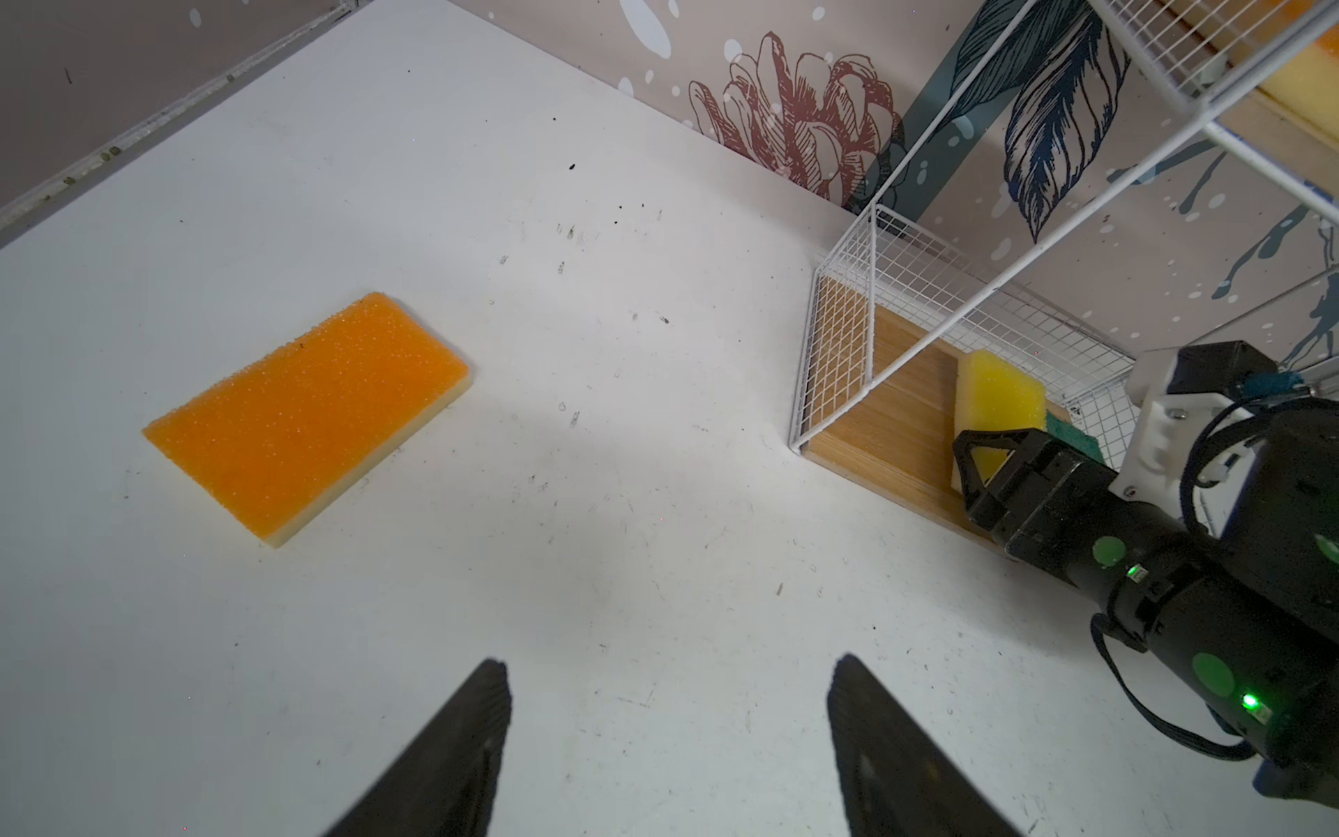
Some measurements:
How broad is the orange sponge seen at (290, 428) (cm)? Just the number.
7.0
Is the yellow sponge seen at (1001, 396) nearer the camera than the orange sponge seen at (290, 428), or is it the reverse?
orange sponge
